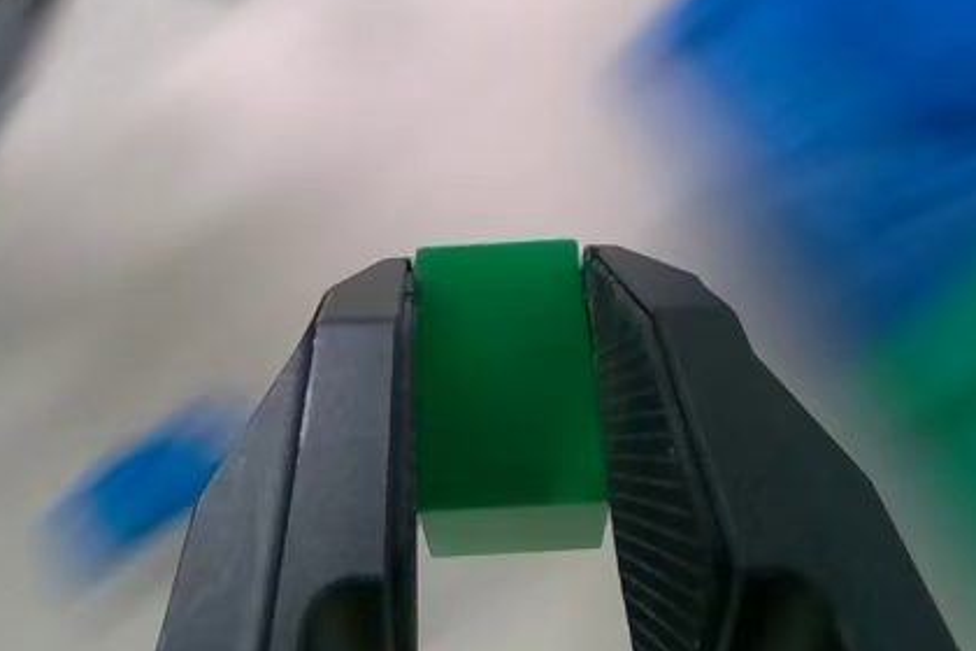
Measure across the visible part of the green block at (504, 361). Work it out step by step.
Actual size ~ 3.3 cm
Opposite edges: (498, 242), (514, 551)
Size in pixels = sqrt((514 - 498)**2 + (551 - 242)**2) = 309 px
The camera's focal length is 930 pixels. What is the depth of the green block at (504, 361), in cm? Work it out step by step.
Depth = focal length * actual size / size in pixels = 930 * 3.3 / 309 = 9.9 cm
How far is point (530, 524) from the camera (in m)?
0.09
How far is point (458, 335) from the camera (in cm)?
9.4
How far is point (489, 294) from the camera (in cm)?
9.7
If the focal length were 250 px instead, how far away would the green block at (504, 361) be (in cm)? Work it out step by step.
Depth = focal length * actual size / size in pixels = 250 * 3.3 / 309 = 2.7 cm
